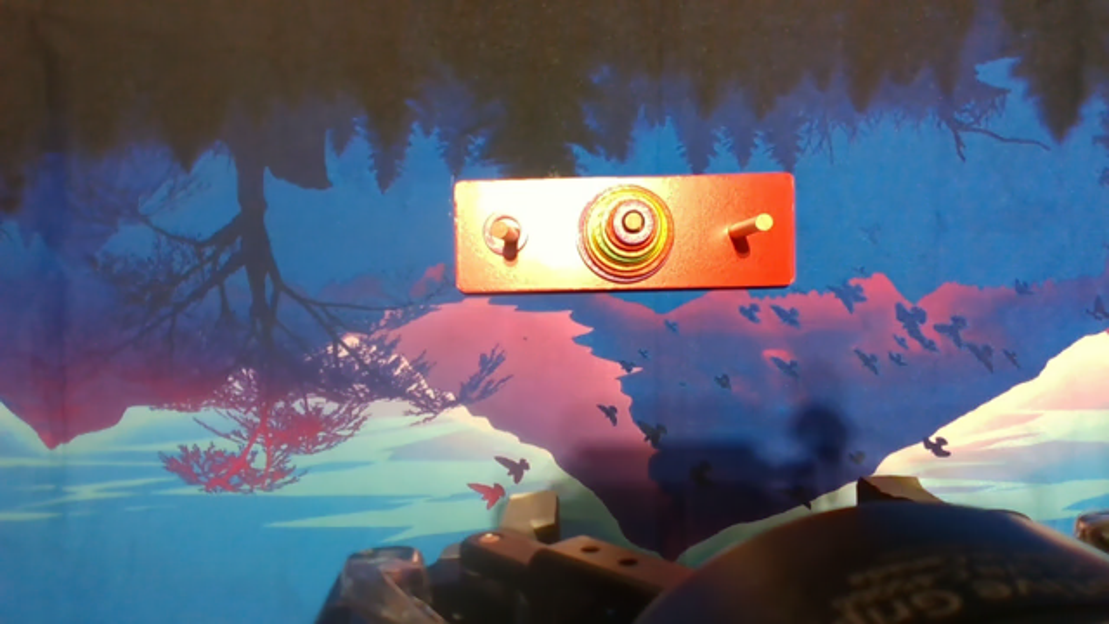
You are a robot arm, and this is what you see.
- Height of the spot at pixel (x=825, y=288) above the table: 0.000 meters
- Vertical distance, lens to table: 0.423 meters
